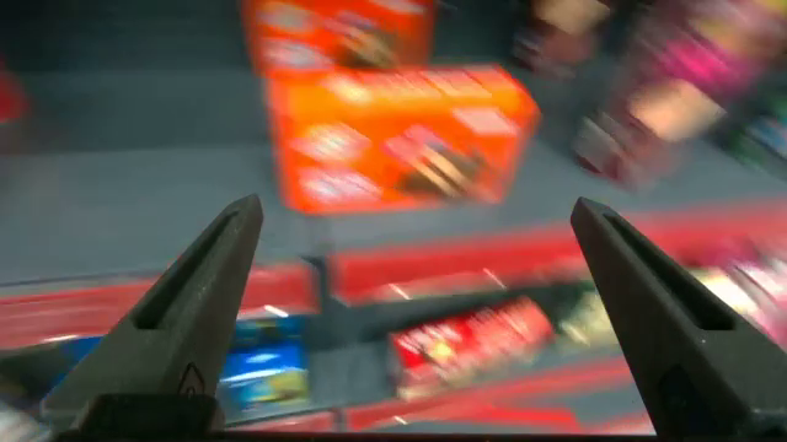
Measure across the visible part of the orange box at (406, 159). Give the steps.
Actual size ≈ 11.1 cm
Edges: (401, 69), (410, 208)
Size in pixels = √((410 - 401)² + (208 - 69)²) = 139 px
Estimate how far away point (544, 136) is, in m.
0.42
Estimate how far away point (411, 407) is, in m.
0.65
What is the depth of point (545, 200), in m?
0.36
